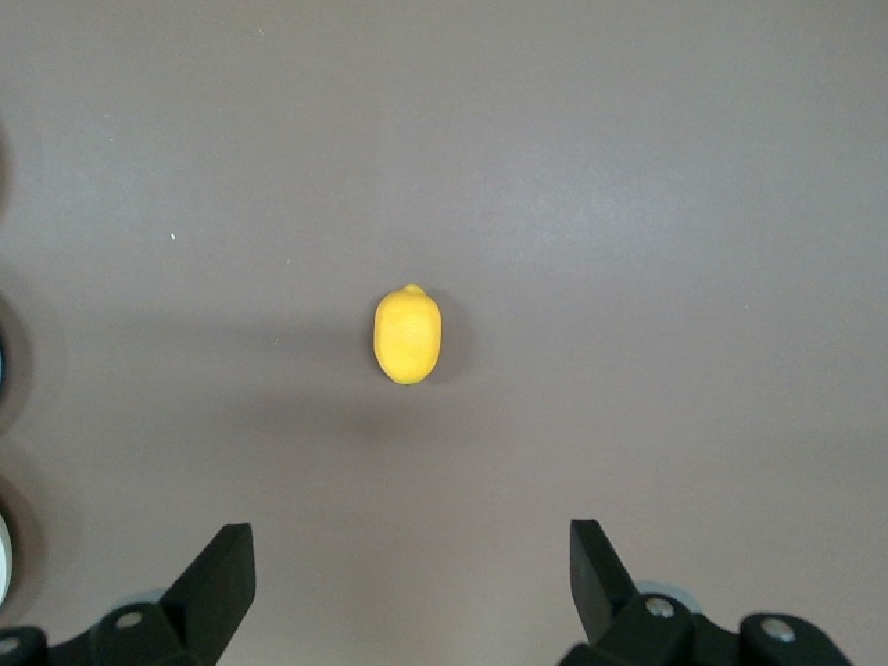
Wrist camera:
the lemon relative offset (hand frame) ... 2 centimeters left, then 4 centimeters up, then 32 centimeters forward
